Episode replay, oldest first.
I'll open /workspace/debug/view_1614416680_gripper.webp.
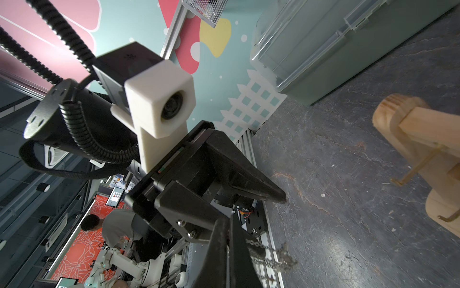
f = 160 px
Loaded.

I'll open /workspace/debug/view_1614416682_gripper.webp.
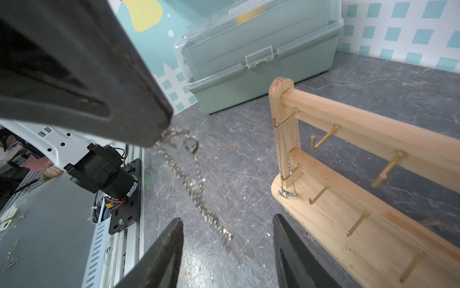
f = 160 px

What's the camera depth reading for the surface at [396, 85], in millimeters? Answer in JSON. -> {"result_mm": 360}
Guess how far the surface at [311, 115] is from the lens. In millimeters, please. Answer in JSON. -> {"result_mm": 151}
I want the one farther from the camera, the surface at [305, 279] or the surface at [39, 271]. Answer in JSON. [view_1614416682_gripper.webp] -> {"result": "surface at [39, 271]"}
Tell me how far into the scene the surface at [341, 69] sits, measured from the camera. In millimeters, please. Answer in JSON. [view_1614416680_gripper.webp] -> {"result_mm": 353}
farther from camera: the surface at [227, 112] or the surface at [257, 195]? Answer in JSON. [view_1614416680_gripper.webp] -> {"result": "surface at [227, 112]"}
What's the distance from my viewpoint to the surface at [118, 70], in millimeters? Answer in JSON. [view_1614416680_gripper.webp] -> {"result_mm": 92}
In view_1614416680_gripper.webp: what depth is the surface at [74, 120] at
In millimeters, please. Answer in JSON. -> {"result_mm": 102}
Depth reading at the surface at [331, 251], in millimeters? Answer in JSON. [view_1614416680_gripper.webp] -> {"result_mm": 274}
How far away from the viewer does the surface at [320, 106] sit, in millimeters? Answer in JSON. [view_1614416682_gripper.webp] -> {"result_mm": 142}
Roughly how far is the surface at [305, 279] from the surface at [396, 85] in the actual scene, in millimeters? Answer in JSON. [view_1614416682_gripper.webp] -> {"result_mm": 488}
